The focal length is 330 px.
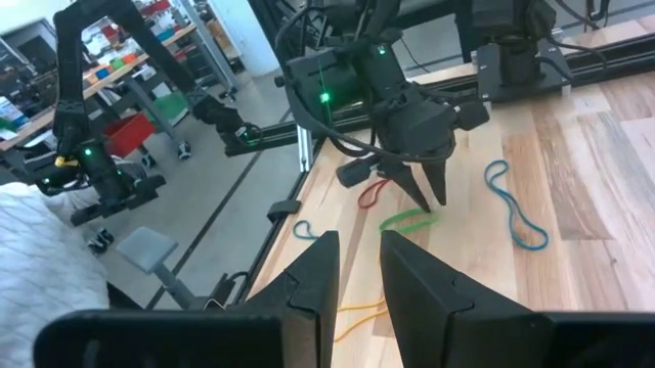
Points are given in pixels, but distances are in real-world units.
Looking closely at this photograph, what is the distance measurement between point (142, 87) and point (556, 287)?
3818mm

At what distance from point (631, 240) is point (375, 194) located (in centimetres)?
28.8

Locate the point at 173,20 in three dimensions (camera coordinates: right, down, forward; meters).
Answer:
(-1.822, -1.942, 3.872)

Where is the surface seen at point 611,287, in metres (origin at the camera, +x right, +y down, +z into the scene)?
(0.241, 0.087, 0.280)

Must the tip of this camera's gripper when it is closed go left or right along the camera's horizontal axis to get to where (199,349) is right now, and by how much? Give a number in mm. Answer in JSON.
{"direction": "left", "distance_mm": 25}

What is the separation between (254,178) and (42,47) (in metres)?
2.867

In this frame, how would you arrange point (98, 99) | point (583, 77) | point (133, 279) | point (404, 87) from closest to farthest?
point (404, 87) < point (583, 77) < point (133, 279) < point (98, 99)

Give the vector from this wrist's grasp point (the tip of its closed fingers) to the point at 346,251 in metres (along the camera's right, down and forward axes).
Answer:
(0.013, 0.068, 0.326)

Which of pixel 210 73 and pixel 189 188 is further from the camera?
pixel 210 73

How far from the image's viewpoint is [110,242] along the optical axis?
2715 millimetres

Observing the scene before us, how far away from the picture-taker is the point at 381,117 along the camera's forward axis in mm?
362

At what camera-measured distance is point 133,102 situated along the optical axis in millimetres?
3291

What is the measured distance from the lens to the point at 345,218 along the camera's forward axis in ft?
1.589

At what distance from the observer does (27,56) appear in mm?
3296

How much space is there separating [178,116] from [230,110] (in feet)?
10.619

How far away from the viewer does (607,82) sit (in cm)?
47.2

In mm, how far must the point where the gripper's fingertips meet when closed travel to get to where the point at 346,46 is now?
278

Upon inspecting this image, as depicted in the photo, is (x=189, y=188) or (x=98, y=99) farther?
(x=98, y=99)

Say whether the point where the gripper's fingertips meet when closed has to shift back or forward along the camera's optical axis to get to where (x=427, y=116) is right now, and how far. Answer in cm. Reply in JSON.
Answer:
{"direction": "forward", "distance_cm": 22.3}

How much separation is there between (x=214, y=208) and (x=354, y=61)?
2292 millimetres

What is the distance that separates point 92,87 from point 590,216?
354.2cm

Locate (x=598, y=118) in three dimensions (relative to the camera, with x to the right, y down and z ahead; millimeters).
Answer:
(352, -89, 429)

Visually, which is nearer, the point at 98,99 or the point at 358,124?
the point at 358,124

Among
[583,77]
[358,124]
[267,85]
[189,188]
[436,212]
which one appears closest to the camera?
[436,212]

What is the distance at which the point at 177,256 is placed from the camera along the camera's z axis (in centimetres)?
218.7

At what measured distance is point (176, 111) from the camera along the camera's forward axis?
3.555m

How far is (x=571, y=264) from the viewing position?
0.308 m
